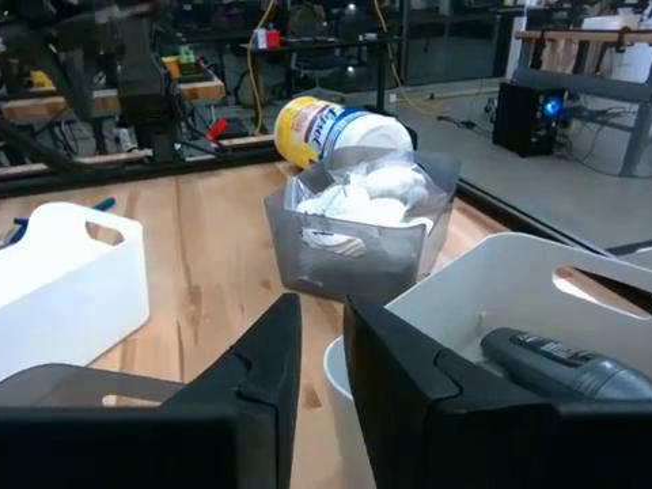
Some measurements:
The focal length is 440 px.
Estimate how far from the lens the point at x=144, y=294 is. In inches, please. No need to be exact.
14 inches or so.
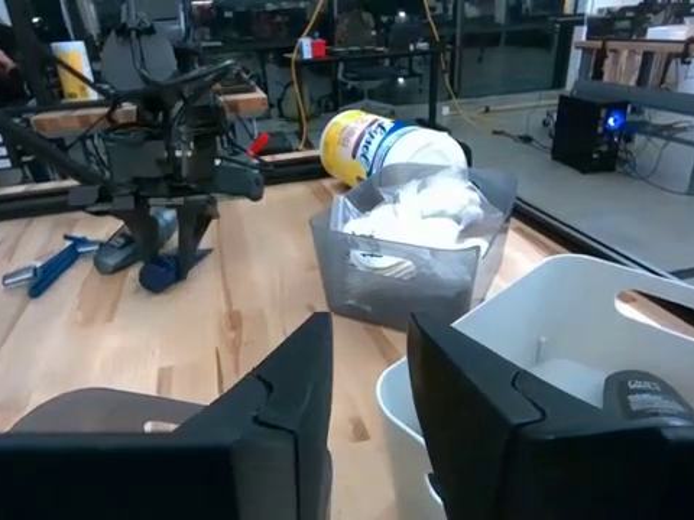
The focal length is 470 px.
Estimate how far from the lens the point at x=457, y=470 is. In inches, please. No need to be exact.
3 inches or so.
